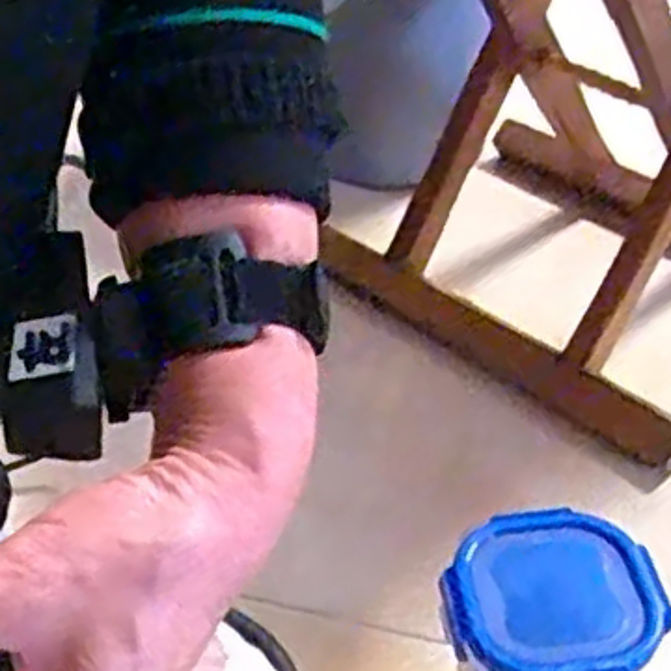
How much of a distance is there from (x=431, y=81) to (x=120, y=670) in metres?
0.576

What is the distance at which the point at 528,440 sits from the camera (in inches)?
28.75

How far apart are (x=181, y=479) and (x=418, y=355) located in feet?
1.640

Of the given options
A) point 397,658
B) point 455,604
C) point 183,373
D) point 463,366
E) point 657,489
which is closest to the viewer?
point 183,373

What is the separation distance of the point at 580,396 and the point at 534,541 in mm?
272

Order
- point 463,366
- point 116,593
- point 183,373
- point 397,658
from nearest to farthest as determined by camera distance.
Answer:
point 116,593, point 183,373, point 397,658, point 463,366

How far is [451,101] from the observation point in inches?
30.08

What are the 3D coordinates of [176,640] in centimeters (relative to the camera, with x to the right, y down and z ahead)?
(-4.2, 8.2, 29.4)

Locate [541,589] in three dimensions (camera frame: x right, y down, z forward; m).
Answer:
(0.079, 0.098, 0.416)

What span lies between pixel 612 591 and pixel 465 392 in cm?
35.3

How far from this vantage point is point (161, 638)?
0.291m

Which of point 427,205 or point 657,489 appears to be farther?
point 427,205

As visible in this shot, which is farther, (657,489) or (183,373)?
(657,489)

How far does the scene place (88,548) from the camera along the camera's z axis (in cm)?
28.7

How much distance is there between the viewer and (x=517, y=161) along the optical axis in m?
0.915

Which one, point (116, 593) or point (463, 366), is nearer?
point (116, 593)

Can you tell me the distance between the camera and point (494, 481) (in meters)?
0.755

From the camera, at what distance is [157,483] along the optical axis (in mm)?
303

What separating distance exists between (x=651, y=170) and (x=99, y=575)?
2.112 feet

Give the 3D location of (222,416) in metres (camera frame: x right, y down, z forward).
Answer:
(-0.032, 0.023, 0.310)

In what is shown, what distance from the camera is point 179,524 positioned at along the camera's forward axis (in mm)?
295

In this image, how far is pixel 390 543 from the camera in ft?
2.707

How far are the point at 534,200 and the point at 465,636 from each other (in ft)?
1.828
